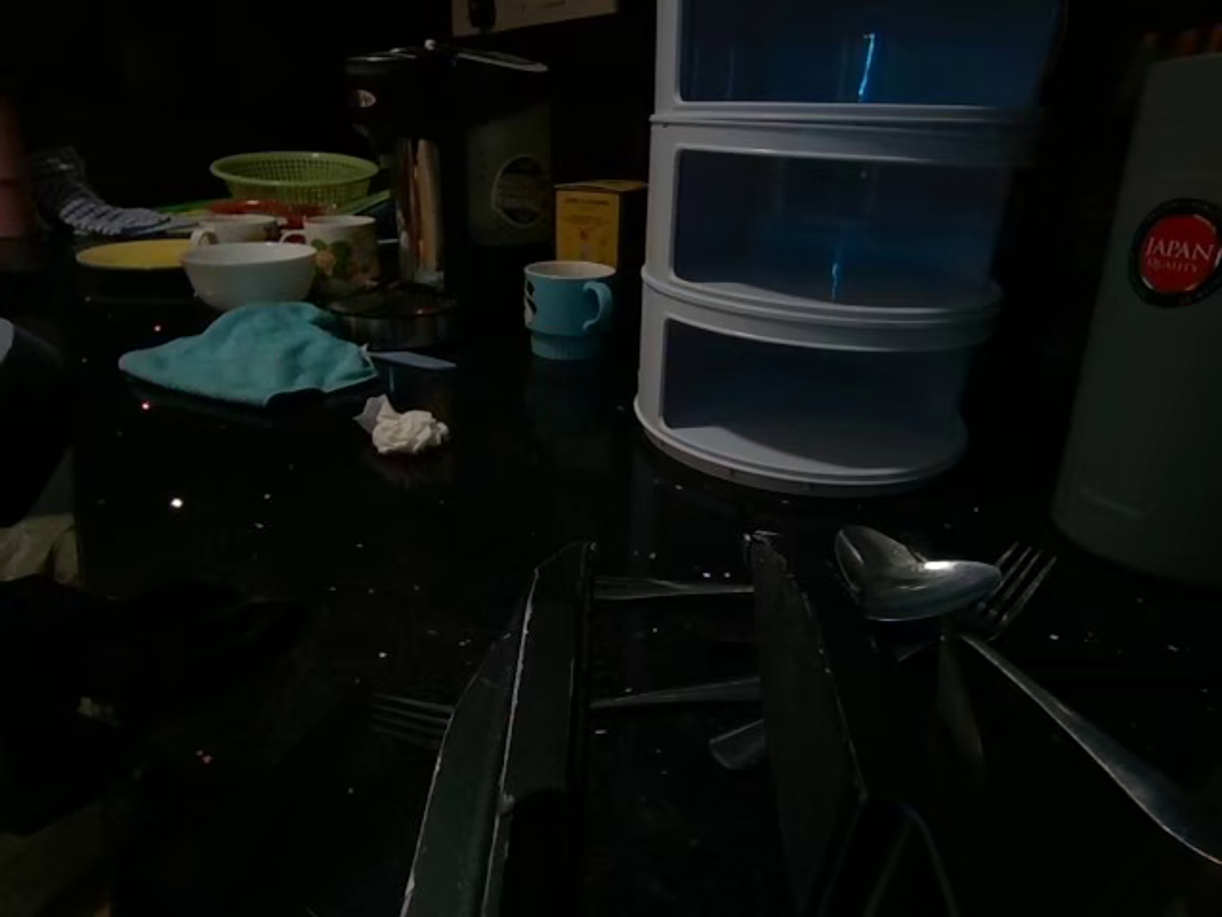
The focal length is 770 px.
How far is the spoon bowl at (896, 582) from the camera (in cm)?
33.0
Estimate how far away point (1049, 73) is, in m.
0.45
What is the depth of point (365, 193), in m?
1.35
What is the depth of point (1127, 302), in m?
0.36
